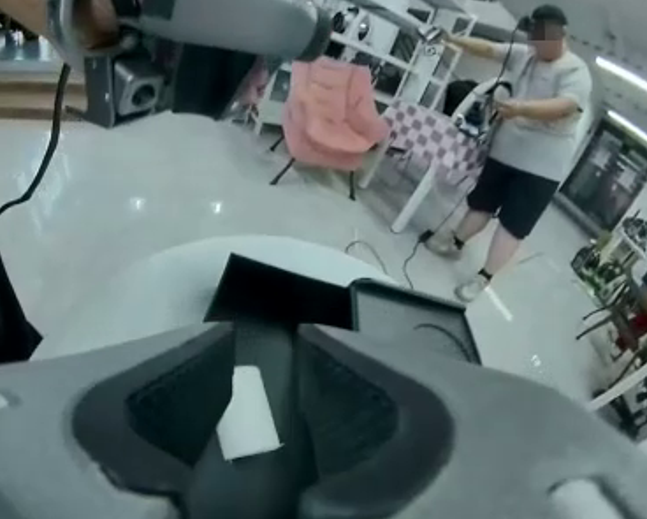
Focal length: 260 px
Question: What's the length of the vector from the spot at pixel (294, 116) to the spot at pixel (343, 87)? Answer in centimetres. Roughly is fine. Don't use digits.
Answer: seventy centimetres

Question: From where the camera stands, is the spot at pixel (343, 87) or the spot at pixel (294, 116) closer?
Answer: the spot at pixel (294, 116)

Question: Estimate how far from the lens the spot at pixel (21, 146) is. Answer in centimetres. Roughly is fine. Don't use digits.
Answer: eighty-six centimetres

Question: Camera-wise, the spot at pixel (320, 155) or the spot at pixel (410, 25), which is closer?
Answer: the spot at pixel (320, 155)

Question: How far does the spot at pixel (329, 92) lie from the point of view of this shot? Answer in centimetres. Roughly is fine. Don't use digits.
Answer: one hundred seventy-three centimetres

